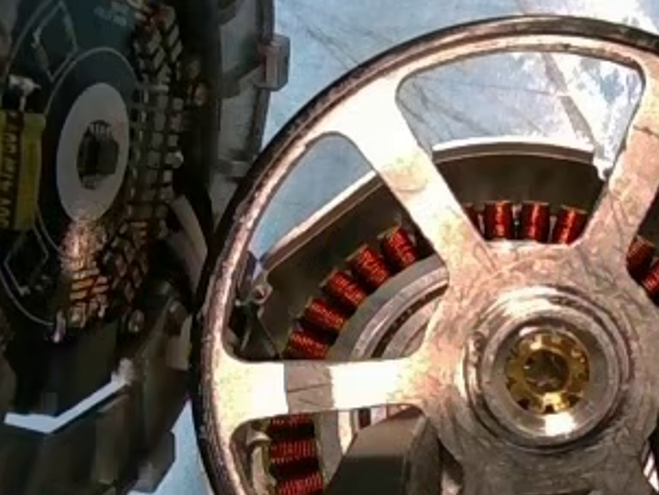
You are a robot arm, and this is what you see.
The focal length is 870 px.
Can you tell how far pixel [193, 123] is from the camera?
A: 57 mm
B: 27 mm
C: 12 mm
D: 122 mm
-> D: 122 mm
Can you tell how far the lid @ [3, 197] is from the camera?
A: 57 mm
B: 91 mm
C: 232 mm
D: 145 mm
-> B: 91 mm
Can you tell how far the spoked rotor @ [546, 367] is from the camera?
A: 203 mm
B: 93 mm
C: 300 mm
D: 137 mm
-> B: 93 mm
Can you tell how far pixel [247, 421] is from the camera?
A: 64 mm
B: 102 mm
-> B: 102 mm
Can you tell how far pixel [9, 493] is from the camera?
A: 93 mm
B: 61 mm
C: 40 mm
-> A: 93 mm
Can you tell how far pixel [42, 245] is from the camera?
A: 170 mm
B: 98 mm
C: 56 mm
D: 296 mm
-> B: 98 mm
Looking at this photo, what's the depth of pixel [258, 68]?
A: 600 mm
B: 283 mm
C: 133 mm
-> C: 133 mm
